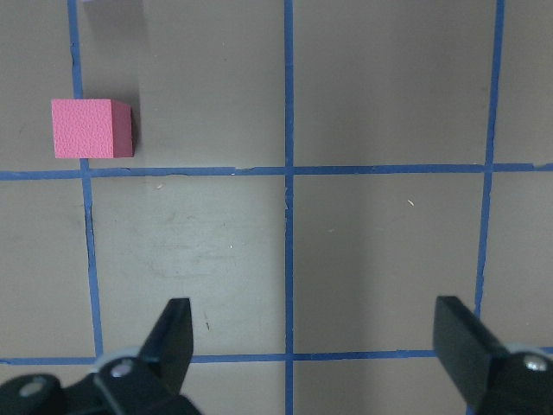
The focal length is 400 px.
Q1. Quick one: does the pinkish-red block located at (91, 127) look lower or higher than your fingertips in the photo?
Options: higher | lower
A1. higher

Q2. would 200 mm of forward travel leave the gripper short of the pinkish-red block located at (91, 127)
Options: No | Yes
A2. Yes

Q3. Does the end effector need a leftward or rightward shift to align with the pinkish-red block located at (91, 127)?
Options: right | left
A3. left

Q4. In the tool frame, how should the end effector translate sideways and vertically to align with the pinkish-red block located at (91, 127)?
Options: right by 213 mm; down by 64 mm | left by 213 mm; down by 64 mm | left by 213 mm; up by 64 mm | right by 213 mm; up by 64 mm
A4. left by 213 mm; up by 64 mm

